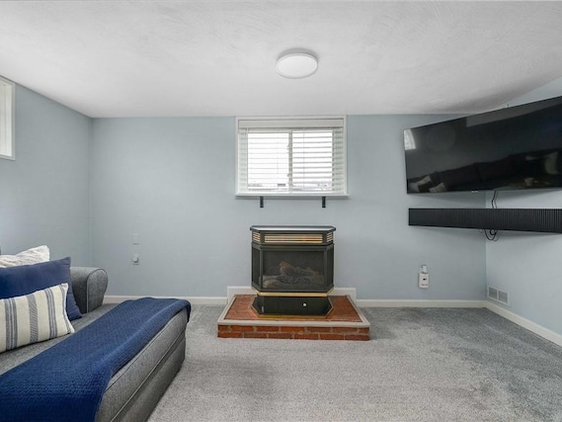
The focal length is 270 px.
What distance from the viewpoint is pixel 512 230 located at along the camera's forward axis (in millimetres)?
2648

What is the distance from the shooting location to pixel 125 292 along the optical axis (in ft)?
10.8

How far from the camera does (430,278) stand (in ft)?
10.6

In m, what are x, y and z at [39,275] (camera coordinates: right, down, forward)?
(-1.50, 0.40, 1.63)

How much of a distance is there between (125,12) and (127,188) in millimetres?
2197

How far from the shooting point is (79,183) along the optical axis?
3099mm

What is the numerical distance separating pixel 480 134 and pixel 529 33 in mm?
1046

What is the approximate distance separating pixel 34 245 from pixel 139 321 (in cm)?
183

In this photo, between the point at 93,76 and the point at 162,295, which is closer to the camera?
the point at 93,76

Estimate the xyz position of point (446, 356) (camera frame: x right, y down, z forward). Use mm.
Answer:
(1309, 1148, 2156)

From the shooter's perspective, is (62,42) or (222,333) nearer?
(62,42)

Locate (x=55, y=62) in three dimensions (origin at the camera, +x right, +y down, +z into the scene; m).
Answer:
(-1.74, -1.14, 2.04)

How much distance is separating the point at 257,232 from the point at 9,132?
7.68 ft

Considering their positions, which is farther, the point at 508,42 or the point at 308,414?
the point at 508,42

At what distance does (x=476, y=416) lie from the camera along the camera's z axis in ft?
5.05

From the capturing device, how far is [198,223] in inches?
129

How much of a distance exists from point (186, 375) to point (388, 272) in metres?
2.43

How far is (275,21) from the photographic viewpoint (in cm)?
161

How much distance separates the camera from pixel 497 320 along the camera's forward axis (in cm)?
284

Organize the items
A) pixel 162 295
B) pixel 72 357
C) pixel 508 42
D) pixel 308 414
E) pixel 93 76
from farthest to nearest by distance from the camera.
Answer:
pixel 162 295, pixel 93 76, pixel 508 42, pixel 308 414, pixel 72 357

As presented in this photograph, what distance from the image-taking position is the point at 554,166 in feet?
7.45

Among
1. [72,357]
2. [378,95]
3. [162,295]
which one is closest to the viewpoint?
[72,357]

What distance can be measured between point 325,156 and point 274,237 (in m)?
1.29
